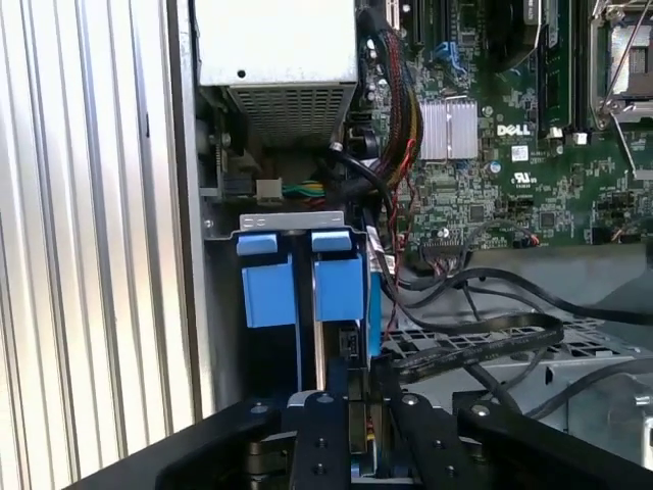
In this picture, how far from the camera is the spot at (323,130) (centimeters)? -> 23.8
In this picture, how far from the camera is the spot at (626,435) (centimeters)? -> 19.8
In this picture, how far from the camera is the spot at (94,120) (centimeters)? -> 30.6
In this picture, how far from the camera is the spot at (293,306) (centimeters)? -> 17.4
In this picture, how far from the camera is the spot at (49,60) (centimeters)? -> 30.0
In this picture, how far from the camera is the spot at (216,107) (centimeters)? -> 18.1
